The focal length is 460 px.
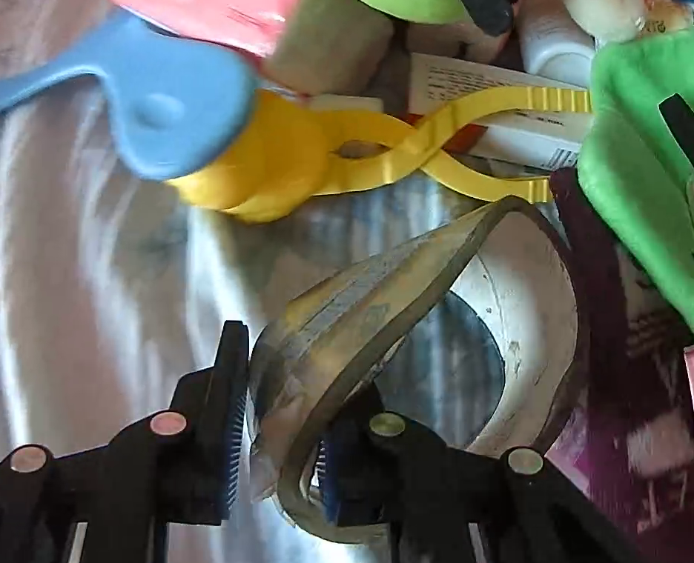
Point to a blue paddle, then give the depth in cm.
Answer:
(141, 98), 14.5 cm

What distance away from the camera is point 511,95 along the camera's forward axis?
0.174 meters

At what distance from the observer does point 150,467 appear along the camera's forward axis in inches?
2.59

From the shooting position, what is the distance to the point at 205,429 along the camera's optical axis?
7.8 centimetres

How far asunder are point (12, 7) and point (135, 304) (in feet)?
1.066

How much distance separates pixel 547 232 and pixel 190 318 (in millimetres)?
131

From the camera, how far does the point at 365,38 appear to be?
0.587 ft

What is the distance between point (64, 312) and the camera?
0.164m

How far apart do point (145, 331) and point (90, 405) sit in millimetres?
38

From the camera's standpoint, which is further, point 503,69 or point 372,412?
point 503,69

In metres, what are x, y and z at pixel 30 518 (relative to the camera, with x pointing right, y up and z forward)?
(-0.044, -0.038, 0.049)

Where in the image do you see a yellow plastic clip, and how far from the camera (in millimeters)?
(349,158), 180 millimeters

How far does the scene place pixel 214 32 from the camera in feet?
0.478

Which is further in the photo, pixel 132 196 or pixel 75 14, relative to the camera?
pixel 75 14

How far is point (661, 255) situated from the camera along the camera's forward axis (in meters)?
0.108

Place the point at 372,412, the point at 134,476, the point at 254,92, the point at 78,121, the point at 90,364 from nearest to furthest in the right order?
the point at 134,476 → the point at 372,412 → the point at 254,92 → the point at 90,364 → the point at 78,121

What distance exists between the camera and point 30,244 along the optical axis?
0.172m

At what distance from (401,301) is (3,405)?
0.530 ft

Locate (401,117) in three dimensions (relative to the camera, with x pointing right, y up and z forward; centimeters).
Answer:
(2.5, 7.1, 19.0)
